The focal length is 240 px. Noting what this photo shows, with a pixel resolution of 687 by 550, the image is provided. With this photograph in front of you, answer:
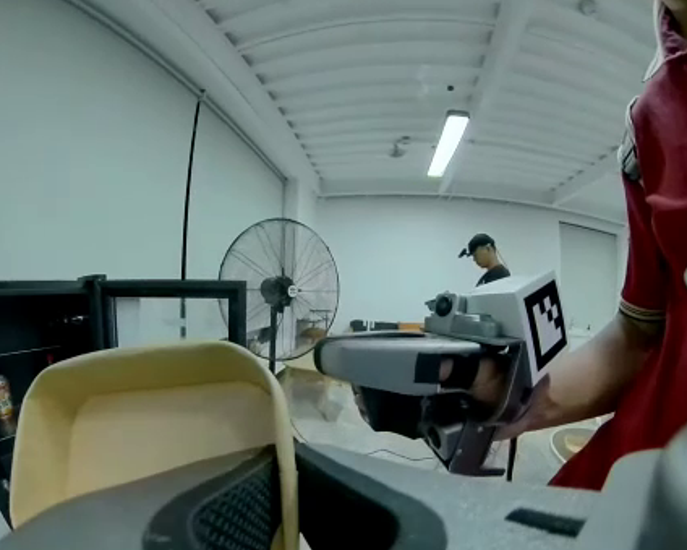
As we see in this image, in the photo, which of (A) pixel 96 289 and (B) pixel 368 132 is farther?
(B) pixel 368 132

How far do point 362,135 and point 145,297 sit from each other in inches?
122.77

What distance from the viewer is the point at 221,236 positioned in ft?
6.379

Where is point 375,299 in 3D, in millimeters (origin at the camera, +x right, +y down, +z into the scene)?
(483, 360, 3779)

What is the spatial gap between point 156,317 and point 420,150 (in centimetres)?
353.8

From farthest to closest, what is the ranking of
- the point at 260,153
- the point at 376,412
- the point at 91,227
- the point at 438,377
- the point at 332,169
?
the point at 332,169, the point at 260,153, the point at 91,227, the point at 376,412, the point at 438,377

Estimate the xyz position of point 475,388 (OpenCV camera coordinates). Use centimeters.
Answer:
(10.0, 7.7, 16.3)

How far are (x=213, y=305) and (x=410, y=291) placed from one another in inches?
137.84

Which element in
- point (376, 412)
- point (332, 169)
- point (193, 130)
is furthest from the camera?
point (332, 169)

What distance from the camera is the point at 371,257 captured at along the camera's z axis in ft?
12.706

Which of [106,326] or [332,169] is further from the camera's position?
[332,169]

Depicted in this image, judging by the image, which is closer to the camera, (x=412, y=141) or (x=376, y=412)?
(x=376, y=412)

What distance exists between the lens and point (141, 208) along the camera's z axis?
1.150 m

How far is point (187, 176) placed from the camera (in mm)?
1537

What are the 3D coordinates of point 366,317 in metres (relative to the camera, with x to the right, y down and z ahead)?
(0.367, 0.629, 3.744)

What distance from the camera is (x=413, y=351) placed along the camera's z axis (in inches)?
5.91

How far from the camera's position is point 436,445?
178 millimetres

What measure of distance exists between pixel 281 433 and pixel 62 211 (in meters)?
1.423

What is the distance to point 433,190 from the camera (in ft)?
12.712

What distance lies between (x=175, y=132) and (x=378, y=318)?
10.931ft

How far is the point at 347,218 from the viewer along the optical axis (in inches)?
156.64

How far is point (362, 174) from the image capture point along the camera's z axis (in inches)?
152.01

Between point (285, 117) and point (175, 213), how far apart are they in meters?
1.838
